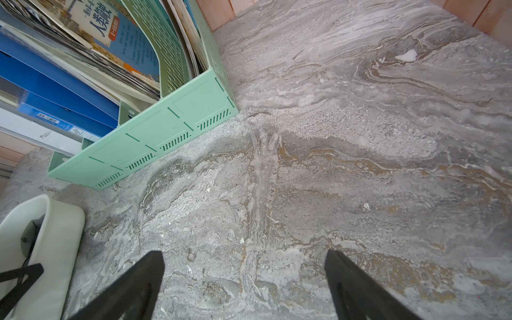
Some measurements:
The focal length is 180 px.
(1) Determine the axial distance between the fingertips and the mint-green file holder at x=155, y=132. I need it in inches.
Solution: About 8.3 inches.
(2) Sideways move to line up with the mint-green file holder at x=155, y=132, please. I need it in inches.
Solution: Probably 5.8 inches left.
